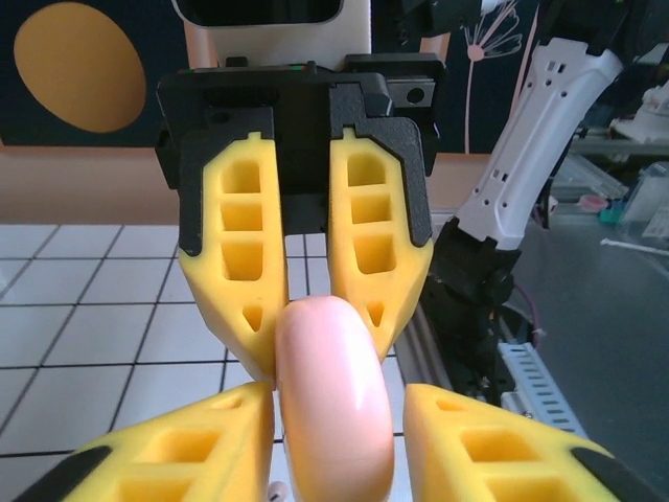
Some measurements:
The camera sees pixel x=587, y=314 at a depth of 57.6 centimeters.
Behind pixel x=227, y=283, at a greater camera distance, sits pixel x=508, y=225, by 30.6 centimeters.
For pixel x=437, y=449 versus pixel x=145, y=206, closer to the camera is pixel x=437, y=449.
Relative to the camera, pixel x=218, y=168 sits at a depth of 11.3 centimeters.
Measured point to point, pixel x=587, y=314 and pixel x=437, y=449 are 61.7 centimeters apart.
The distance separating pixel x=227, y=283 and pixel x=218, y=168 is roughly 3.3 centimeters.
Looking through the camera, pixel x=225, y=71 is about 12.5 centimeters away.
